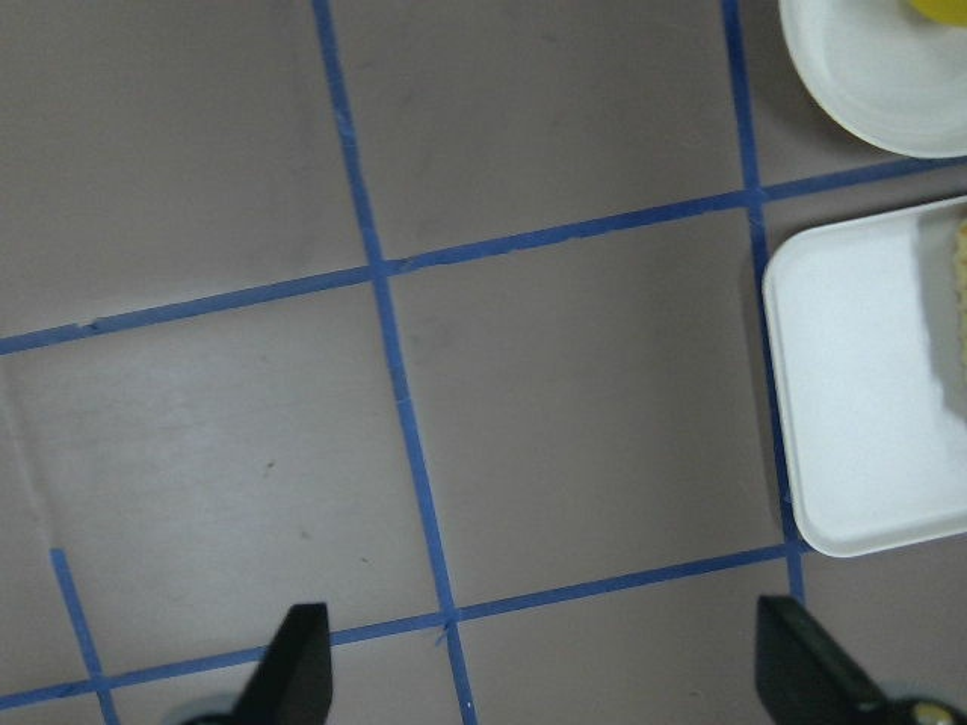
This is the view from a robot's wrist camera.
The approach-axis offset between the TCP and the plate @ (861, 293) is two hundred ninety-eight millimetres.
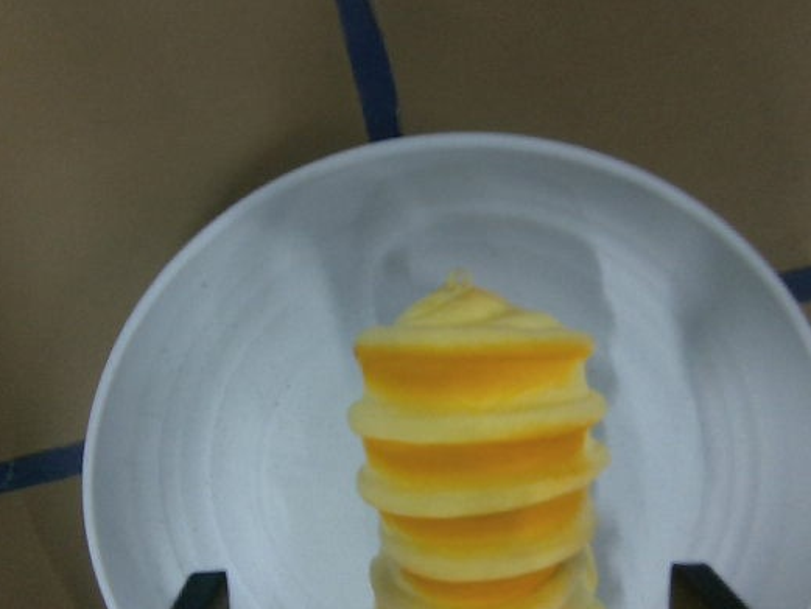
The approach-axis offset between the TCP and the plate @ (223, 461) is fifty-five millimetres.
